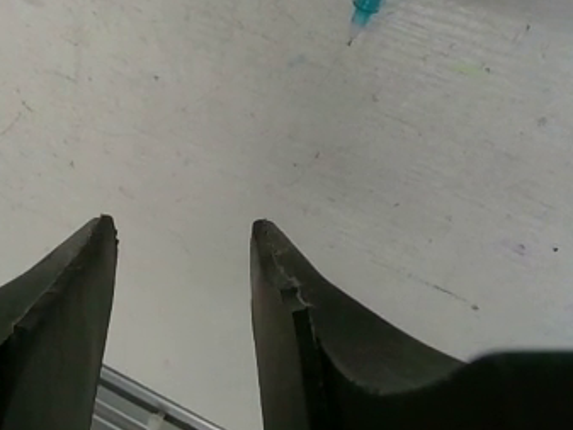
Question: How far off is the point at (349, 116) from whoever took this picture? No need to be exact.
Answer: 10 inches

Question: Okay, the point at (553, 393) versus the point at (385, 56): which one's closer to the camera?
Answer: the point at (553, 393)

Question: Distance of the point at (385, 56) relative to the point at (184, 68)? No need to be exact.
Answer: 3 inches

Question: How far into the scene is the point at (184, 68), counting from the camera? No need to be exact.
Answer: 10 inches

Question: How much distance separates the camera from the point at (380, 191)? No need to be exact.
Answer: 10 inches

